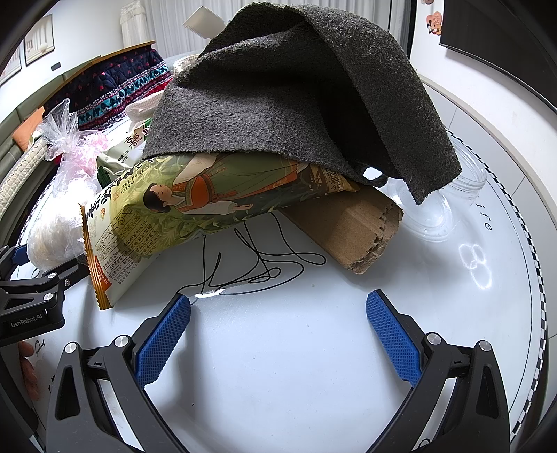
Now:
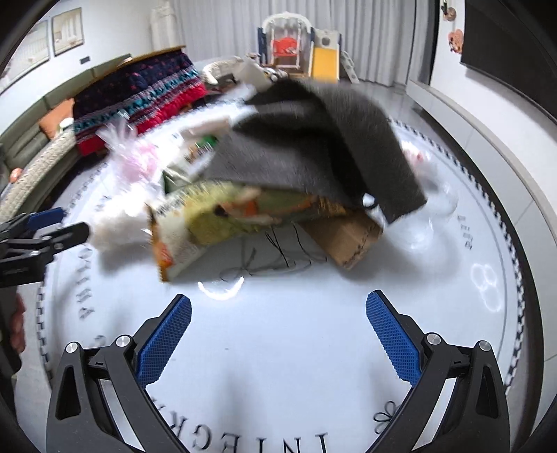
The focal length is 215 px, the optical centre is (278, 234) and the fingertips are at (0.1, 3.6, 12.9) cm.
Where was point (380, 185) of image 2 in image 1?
[401, 144]
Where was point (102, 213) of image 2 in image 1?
[38, 223]
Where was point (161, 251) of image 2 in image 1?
[96, 267]
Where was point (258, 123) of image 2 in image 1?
[211, 68]
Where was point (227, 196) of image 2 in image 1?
[164, 176]
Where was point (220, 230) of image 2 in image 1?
[161, 231]
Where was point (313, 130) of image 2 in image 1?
[294, 70]
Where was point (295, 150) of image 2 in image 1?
[268, 98]
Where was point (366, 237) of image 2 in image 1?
[385, 224]
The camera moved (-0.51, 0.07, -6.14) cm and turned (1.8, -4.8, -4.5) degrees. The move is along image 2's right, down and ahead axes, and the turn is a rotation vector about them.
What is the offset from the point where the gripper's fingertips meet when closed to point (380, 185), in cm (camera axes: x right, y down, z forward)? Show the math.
In image 1: (401, 144)
Lens distortion: too large to triangulate
Depth by eye ≈ 13.9 cm
Right of the camera ≈ 7.3 cm
Down from the camera ≈ -3.5 cm
Offset = (right, down, depth) − fingertips = (7.3, -3.5, 13.9) − (0.1, 3.6, 12.9) = (7.2, -7.1, 1.0) cm
Is that point where the fingertips would close? no
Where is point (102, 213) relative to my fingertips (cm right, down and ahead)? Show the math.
In image 1: (38, 223)
Lens distortion: too large to triangulate
Depth by eye ≈ 17.2 cm
Right of the camera ≈ -18.9 cm
Down from the camera ≈ -2.3 cm
Offset = (right, down, depth) − fingertips = (-18.9, -2.3, 17.2) − (0.1, 3.6, 12.9) = (-19.0, -5.9, 4.3) cm
Is that point where the fingertips would close? no
